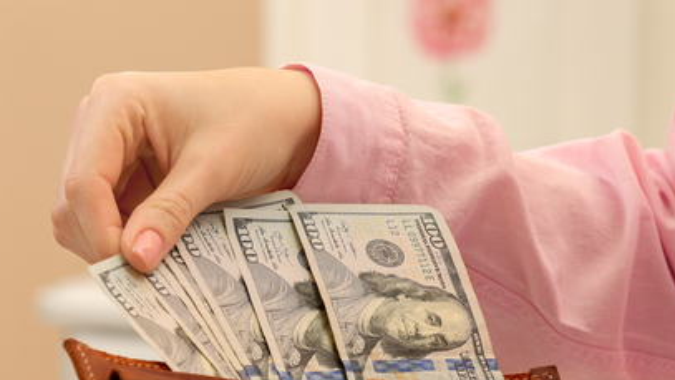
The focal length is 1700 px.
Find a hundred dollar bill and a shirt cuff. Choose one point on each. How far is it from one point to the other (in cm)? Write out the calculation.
Hundred dollar bill: pixel (397, 296), depth ≈ 77.5 cm
Shirt cuff: pixel (354, 141), depth ≈ 76.4 cm
Difference across the image ≈ 7.2 cm
Depth difference = 77.5 − 76.4 = 1.1 cm
Total distance = √(difference across the image² + depth difference²) = √(7.2² + 1.1²) = 7.3 cm
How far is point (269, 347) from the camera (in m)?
0.73
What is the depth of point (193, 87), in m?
0.74
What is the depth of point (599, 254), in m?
0.81
